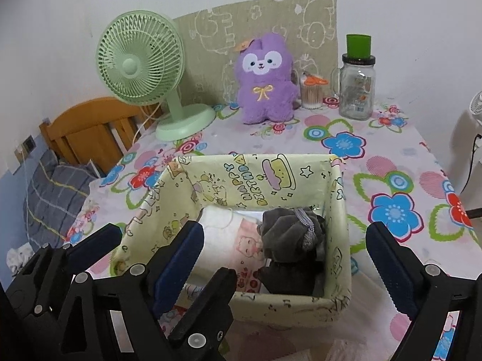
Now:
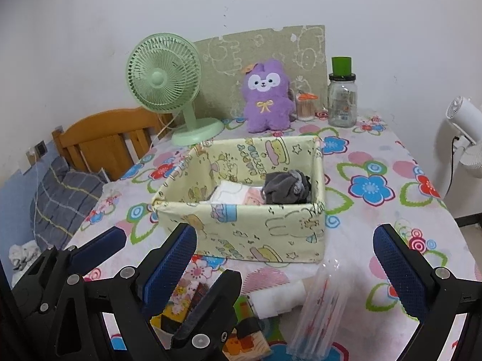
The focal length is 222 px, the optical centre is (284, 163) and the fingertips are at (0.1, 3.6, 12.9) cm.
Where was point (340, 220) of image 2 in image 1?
[359, 265]
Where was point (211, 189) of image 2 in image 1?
[195, 214]
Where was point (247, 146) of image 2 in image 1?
[238, 166]
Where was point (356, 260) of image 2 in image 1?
[377, 323]
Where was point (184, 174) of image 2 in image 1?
[155, 211]
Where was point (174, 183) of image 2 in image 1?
[142, 228]
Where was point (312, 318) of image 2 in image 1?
out of view
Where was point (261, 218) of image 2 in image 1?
[258, 311]
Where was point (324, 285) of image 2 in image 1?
out of view
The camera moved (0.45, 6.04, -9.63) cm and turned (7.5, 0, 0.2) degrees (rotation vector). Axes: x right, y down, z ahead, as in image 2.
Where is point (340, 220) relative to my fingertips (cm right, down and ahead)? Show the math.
Match in image 1: (359, 265)
Lens distortion: too large to triangulate
Depth by eye ≈ 30.1 cm
Right of the camera ≈ 8.1 cm
Down from the camera ≈ 8.1 cm
Offset = (right, down, depth) - fingertips = (8.1, 8.1, 30.1) - (0.1, 3.6, 12.9) = (8.0, 4.5, 17.2) cm
Between the fingers? no
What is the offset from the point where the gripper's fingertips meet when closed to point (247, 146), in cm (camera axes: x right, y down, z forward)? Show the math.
Match in image 1: (238, 166)
Lens distortion: small
Without the rotation = (238, 166) rotated by (-7.5, 0, -0.2) degrees = (238, 195)
Shift in y = 195 - 146 = 49 px
Pixels from centre = 195 - 163 = 32 px
Depth = (focal length * move down - pixels from centre * move ahead) / shift = (222 * 6.04 - 32 * (-9.63)) / 49 = (1340.88 - (-308.16)) / 49 = 1649.04 / 49 = 33.7 cm
Right of the camera = (x - centre x) * depth / focal length = (247 - 284) * 33.7 / 222 = -5.6 cm
Down from the camera = (y - centre y) * depth / focal length = (146 - 163) * 33.7 / 222 = -2.6 cm
Offset = (right, down, depth) - fingertips = (-5.6, -2.6, 33.7) - (0.1, 3.6, 12.9) = (-5.7, -6.2, 20.8) cm
Between the fingers? no
